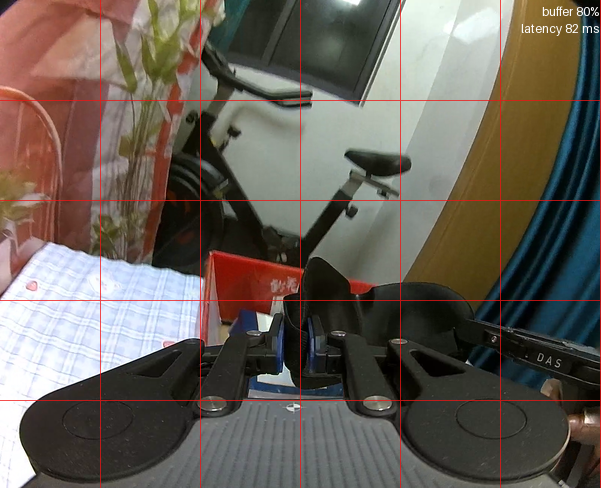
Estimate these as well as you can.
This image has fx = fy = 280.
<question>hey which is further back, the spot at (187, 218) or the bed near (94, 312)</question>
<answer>spot at (187, 218)</answer>
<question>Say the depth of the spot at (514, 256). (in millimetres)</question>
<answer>696</answer>
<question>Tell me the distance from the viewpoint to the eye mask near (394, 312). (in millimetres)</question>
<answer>213</answer>
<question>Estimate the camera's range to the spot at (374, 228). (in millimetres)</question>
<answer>1302</answer>
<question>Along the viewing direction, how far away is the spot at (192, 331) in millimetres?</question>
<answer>385</answer>
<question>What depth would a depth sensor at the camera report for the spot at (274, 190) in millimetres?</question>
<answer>1274</answer>
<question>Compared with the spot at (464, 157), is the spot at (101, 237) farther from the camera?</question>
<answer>No.</answer>
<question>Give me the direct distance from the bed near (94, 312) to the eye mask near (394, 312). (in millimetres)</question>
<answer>394</answer>
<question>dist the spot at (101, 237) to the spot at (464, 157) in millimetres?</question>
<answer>1077</answer>
